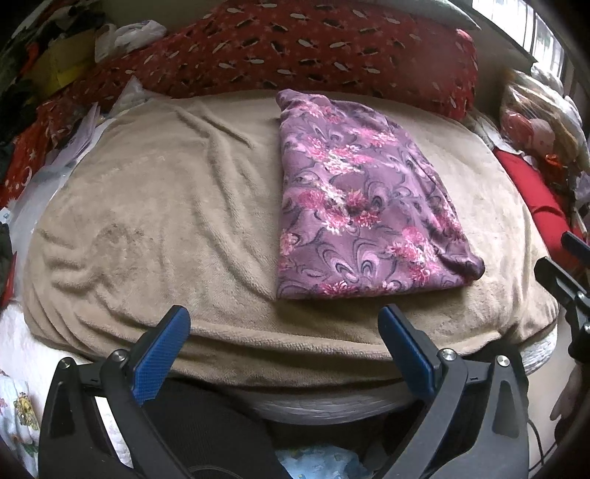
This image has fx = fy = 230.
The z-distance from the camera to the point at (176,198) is 25.0 centimetres.
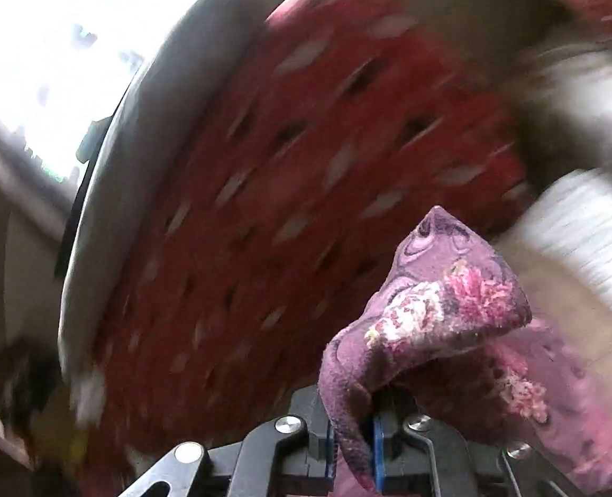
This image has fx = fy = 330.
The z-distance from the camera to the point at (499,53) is 42.5 centimetres.
